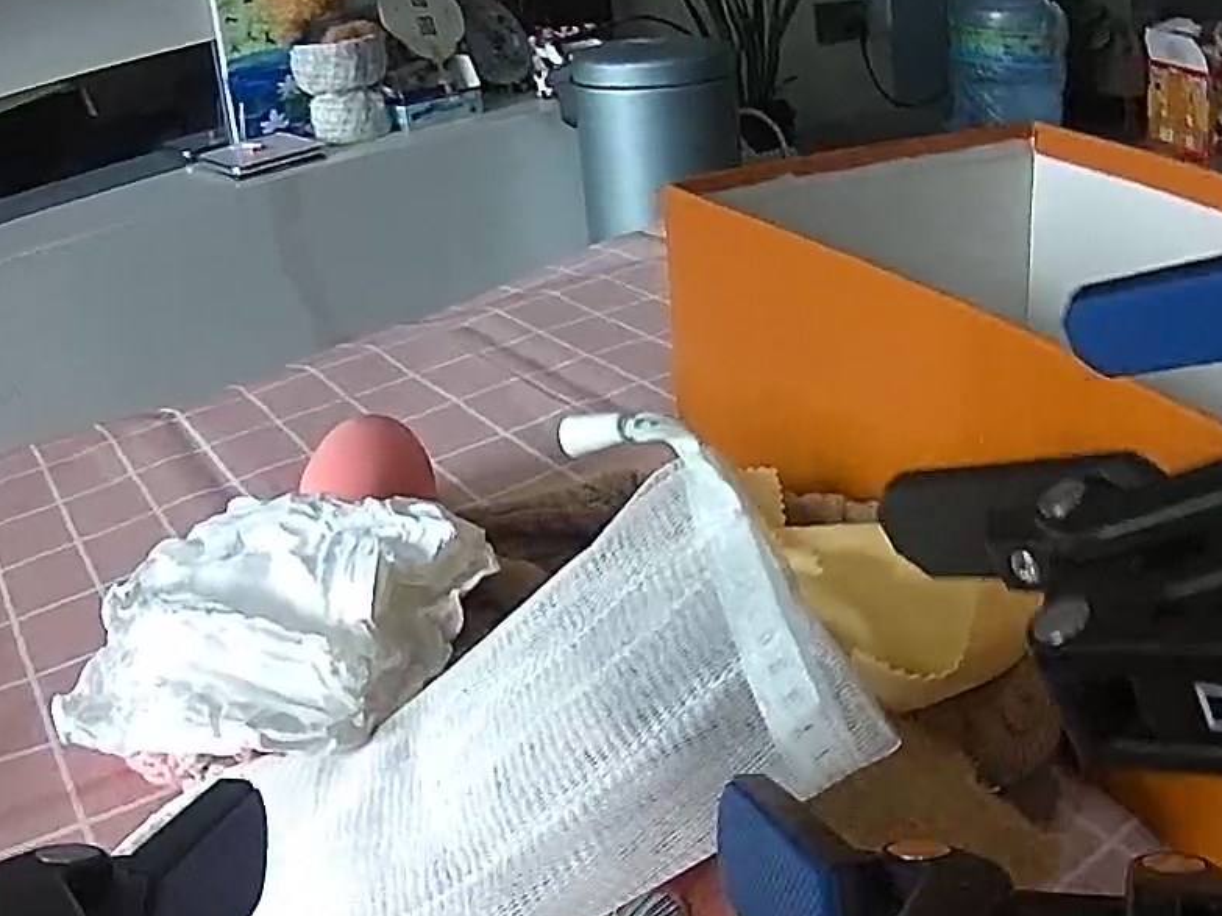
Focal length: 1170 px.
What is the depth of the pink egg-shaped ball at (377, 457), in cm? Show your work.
True size ≈ 4.5 cm
Edges: (311, 456), (430, 458)
Size in the image = √((430 - 311)² + (458 - 456)²) = 119 px
Distance from the camera = focal length · true size / size in the image = 1170 · 4.5 / 119 = 44.2 cm
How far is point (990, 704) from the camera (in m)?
0.255
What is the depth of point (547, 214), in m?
1.789
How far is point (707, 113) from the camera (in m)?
1.574
